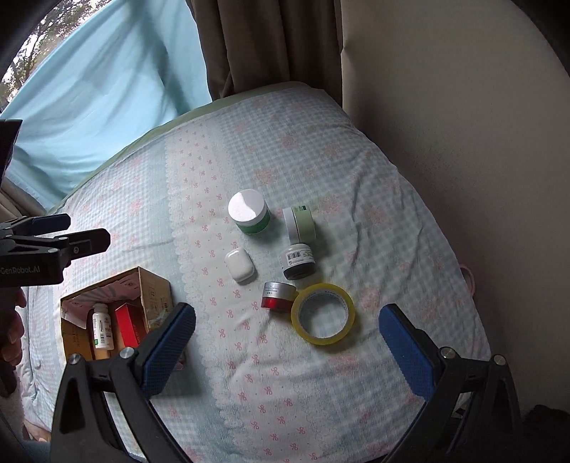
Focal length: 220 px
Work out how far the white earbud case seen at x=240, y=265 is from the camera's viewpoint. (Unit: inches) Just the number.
14.8

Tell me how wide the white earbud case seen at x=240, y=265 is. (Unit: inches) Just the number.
1.8

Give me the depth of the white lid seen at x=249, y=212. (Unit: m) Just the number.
0.373

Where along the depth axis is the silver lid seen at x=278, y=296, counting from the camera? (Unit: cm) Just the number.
32.3

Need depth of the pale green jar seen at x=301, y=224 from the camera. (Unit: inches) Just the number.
13.4

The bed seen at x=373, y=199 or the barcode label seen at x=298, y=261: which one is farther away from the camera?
bed

